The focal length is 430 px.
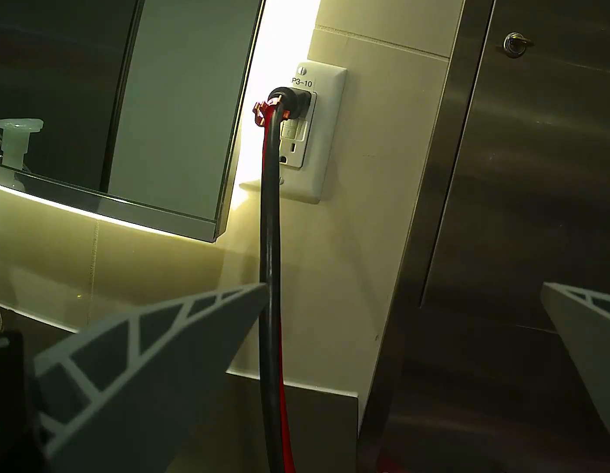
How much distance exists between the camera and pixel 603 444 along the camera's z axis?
1.456 ft

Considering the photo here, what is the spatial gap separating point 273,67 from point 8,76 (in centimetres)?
22.2

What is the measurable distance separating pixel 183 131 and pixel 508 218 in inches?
11.31

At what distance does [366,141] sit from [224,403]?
0.28 meters

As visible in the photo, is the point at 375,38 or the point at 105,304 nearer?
the point at 375,38

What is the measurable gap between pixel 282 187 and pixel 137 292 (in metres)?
0.17

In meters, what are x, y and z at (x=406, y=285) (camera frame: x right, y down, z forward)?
(0.092, 0.048, 0.393)

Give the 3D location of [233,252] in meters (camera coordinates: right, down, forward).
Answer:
(-0.066, 0.016, 0.409)

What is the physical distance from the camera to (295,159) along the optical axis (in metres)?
0.37

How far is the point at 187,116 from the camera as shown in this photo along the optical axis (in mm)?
322

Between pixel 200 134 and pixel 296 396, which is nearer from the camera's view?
pixel 200 134

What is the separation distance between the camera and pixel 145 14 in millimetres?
312

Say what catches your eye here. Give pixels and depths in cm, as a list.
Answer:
- cabinet (401, 290): 39.5 cm

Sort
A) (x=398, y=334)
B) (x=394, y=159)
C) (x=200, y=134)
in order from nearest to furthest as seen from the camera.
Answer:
(x=200, y=134)
(x=394, y=159)
(x=398, y=334)

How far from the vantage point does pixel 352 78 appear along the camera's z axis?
354 mm

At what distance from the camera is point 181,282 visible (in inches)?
16.66

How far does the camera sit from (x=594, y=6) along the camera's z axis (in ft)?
0.99

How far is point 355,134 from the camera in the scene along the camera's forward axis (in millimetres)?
366
